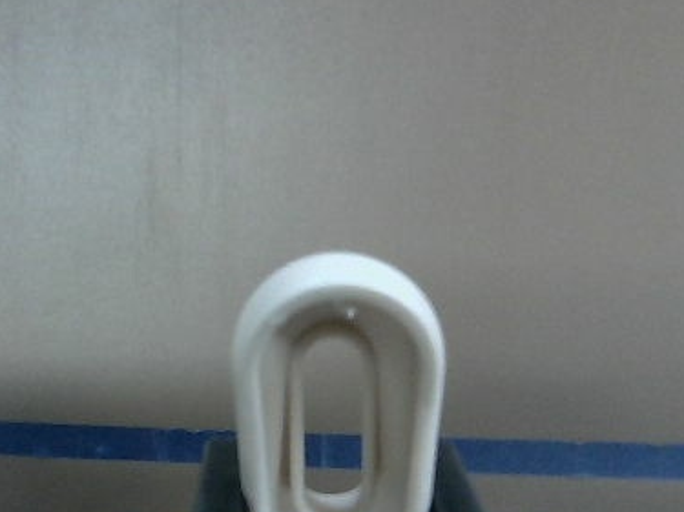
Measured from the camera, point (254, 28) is 0.247 metres away.
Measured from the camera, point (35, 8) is 0.254 metres away.
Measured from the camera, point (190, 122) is 0.244 metres away.
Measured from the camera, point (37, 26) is 0.253 metres away.
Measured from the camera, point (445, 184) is 0.240 metres away.
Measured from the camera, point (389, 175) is 0.241 metres away.
